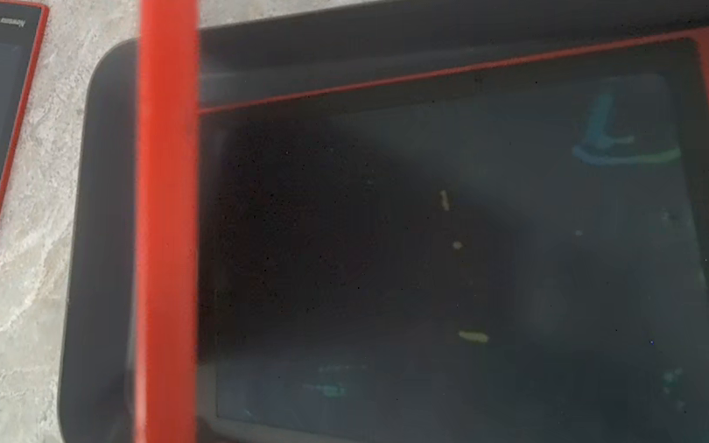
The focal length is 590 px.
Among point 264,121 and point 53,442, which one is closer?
point 264,121

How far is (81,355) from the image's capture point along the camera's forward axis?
28.4cm

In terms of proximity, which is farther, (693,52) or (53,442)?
(53,442)

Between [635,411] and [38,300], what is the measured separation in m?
0.286

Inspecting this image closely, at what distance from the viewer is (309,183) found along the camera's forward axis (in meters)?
0.267

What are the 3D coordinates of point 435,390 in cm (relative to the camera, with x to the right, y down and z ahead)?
(2.5, 5.5, 24.4)

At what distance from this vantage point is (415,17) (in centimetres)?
24.0

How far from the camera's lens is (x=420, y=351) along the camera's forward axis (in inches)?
9.73

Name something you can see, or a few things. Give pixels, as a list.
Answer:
- tablet [168,178]

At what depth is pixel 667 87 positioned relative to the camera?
237 mm

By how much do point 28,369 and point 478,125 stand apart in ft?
0.902

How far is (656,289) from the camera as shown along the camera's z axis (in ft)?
0.757

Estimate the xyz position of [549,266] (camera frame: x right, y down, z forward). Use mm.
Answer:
(62, 12, 238)

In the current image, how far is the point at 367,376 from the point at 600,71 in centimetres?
13.5

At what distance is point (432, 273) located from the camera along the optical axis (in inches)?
9.80

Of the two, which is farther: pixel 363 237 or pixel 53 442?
pixel 53 442

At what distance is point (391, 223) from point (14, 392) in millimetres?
246

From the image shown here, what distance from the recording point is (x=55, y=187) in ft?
1.087
